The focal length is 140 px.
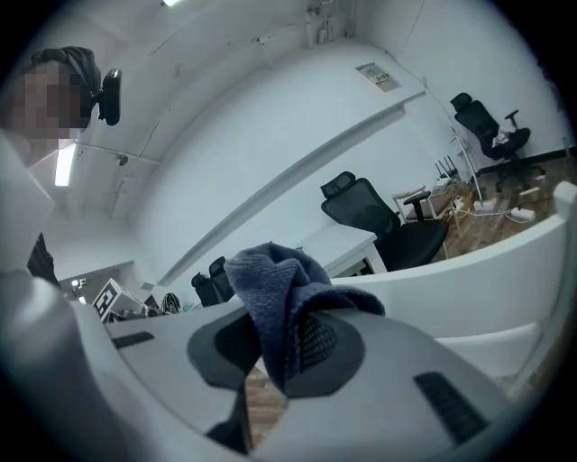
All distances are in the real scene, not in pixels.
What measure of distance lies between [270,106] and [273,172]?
874 millimetres

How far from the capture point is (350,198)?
3.712 feet

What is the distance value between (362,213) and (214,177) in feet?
5.429

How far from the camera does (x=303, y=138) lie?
50.07 inches

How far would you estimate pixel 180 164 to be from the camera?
156.7 centimetres

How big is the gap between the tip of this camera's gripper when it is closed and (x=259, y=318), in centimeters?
2.9

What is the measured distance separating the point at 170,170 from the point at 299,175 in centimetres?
189.2

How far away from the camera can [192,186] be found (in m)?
1.569

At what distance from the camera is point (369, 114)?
1.093 m

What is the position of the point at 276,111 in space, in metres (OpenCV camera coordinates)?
(-0.074, -1.379, 1.281)

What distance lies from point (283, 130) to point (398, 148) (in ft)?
4.502

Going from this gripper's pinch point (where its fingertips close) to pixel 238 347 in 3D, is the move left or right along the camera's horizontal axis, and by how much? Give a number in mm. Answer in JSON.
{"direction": "left", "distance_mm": 21}

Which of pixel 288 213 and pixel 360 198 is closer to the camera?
pixel 360 198

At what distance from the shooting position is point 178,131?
1.450 metres

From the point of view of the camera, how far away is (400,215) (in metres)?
1.141

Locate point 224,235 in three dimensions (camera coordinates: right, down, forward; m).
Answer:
(-0.757, 0.066, 1.712)

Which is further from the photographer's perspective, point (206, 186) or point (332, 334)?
point (206, 186)

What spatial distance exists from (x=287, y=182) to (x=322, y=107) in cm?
96.5

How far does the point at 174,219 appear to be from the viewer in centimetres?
168.8

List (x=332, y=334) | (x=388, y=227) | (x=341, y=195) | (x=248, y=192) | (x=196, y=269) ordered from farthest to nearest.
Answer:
(x=196, y=269)
(x=248, y=192)
(x=341, y=195)
(x=388, y=227)
(x=332, y=334)

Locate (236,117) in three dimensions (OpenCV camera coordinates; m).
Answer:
(-0.571, -1.404, 1.363)

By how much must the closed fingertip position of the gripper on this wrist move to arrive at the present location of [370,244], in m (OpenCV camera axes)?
(0.362, 0.000, 0.387)

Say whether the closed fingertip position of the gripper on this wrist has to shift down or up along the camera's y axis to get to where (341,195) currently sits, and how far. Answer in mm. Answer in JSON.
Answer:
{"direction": "up", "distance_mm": 377}

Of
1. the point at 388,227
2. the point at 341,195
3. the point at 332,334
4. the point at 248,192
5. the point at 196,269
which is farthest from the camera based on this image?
the point at 196,269

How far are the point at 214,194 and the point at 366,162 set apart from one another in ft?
5.938

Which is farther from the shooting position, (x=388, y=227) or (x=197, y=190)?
(x=197, y=190)

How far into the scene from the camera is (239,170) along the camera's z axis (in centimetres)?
143.8
